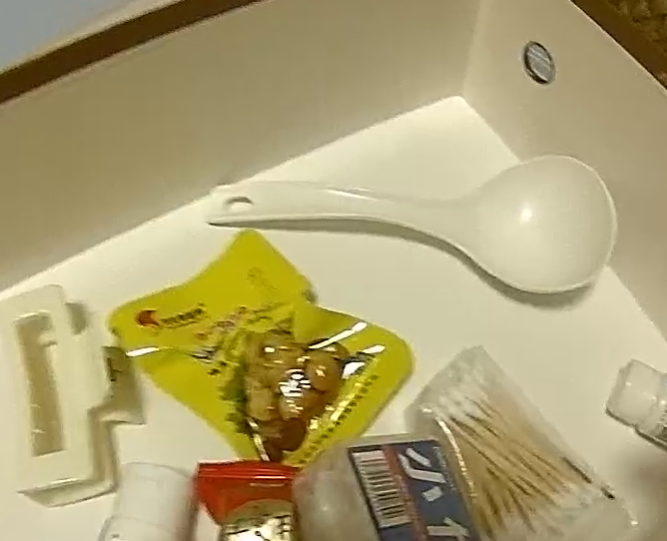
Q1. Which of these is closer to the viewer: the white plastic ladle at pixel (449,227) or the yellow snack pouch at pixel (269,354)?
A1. The yellow snack pouch.

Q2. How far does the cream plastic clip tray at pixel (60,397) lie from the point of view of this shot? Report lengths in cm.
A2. 26.8 centimetres.

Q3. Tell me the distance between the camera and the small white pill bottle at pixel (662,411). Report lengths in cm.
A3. 28.5 centimetres.

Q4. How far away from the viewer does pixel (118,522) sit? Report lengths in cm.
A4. 24.2 centimetres.

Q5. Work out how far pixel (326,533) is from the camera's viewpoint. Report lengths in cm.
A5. 23.0 centimetres.

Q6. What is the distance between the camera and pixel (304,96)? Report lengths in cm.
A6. 33.6 centimetres.

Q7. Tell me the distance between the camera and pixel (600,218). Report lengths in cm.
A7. 31.9 centimetres.

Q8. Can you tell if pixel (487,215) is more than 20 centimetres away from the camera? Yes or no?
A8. Yes.

